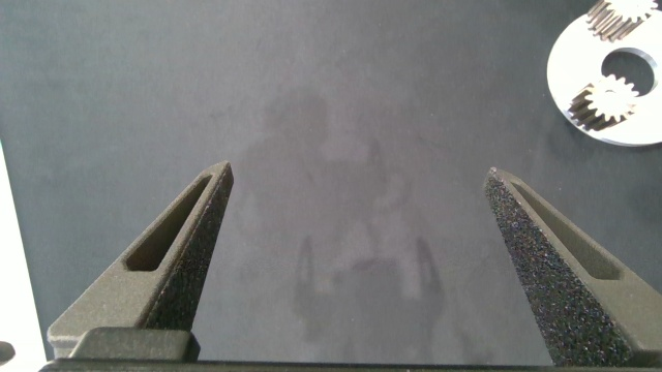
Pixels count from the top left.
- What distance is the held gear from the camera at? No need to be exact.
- no held gear visible
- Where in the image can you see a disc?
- x=564, y=67
